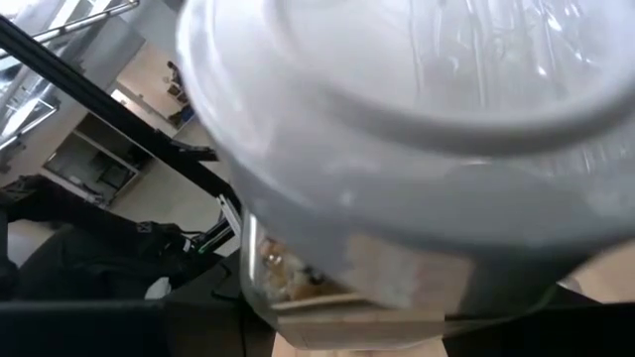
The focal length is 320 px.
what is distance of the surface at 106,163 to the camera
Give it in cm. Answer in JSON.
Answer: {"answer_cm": 449.7}
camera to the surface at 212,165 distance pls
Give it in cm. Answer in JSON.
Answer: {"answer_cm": 71.8}
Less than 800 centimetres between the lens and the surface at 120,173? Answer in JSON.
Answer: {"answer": true}
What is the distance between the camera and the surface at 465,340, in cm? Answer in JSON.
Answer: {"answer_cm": 7.4}
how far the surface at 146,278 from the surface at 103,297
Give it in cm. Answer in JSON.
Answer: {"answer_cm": 16.7}
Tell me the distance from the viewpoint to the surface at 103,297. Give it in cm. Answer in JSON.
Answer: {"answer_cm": 111.3}
